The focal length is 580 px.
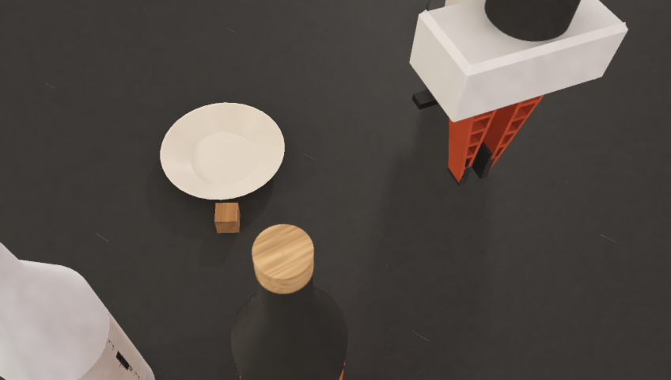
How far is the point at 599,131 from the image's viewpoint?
28.80 inches

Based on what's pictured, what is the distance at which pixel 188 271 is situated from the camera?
0.602m

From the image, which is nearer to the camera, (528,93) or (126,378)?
(528,93)

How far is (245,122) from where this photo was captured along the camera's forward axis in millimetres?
703

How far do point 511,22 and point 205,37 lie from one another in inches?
21.96

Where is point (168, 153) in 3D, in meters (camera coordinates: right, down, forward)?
(-0.192, -0.042, 0.665)

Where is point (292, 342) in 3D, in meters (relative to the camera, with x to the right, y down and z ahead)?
(-0.025, 0.087, 0.331)

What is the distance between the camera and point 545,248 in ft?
2.079

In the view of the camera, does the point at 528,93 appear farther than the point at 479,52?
Yes

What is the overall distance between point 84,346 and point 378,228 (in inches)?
13.51

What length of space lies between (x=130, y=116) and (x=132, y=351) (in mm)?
344

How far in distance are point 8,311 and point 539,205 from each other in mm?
540

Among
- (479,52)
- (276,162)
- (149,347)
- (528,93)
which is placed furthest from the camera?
(276,162)

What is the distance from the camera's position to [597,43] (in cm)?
35.6

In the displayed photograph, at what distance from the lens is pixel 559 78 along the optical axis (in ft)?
1.212

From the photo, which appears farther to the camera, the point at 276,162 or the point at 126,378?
the point at 276,162

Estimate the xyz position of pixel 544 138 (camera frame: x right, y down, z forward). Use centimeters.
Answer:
(26.0, -6.5, 72.2)

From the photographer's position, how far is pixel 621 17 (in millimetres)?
860

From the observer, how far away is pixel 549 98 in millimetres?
761

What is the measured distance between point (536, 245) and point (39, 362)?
49.2 centimetres

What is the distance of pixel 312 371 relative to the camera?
350mm

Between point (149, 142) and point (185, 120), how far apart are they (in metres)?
0.051

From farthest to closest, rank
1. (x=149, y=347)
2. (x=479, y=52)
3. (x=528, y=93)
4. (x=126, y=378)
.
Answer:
(x=149, y=347), (x=126, y=378), (x=528, y=93), (x=479, y=52)
